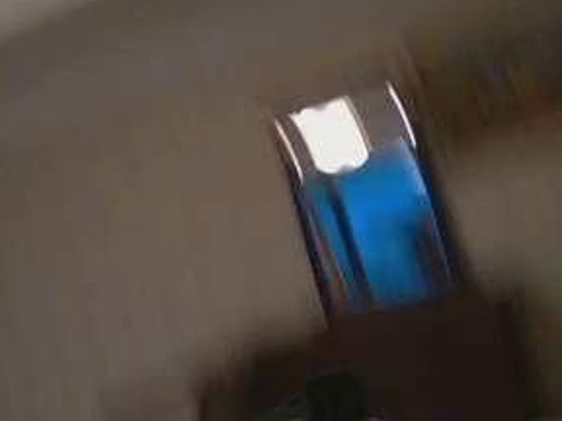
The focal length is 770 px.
The camera sees point [479, 232] at a depth of 3.2 m.
The camera sees point [541, 262] at a depth of 3.2 m.
The camera sees point [272, 264] at a depth of 3.5 m.
The camera sees point [397, 238] at a depth of 3.3 m.
The camera sees point [258, 115] at a depth of 3.6 m.
The camera sees point [457, 199] at a depth of 3.3 m.
Point [350, 240] has a depth from the camera of 3.4 m.
From point [350, 240] to point [457, 199] it is 0.5 m.
